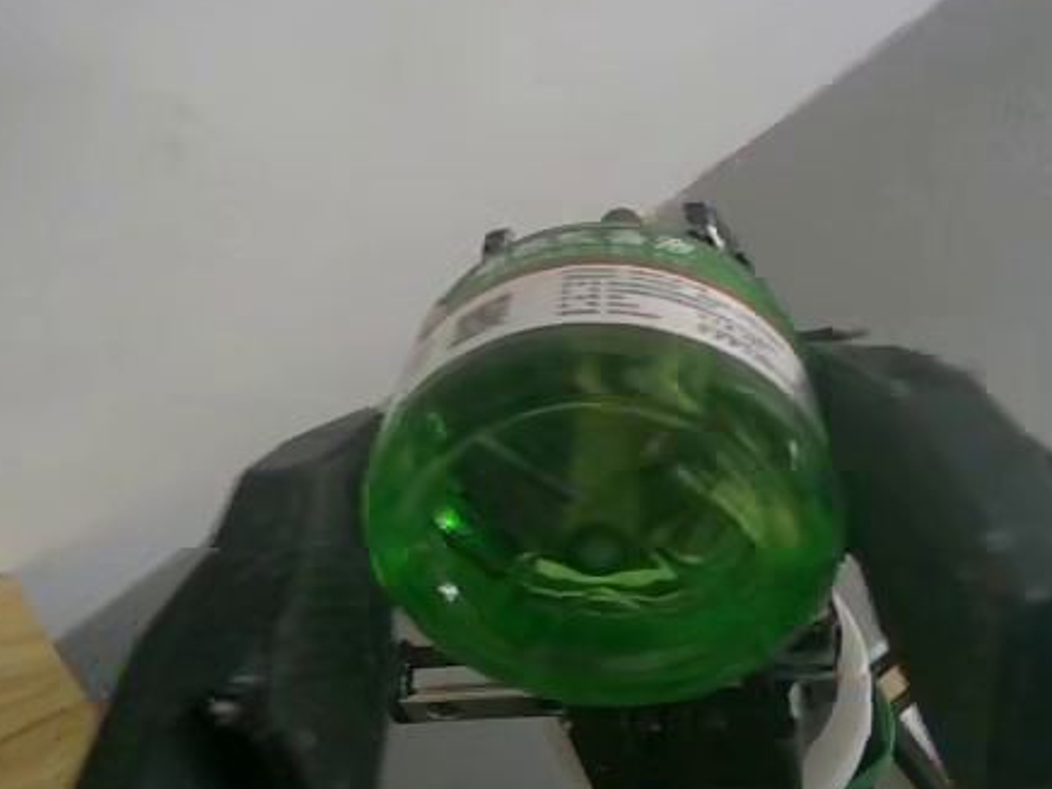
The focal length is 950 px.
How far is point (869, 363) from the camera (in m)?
0.094
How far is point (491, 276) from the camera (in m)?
0.104
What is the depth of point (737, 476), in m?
0.088
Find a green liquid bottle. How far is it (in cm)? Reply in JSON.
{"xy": [602, 522], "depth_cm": 9.1}
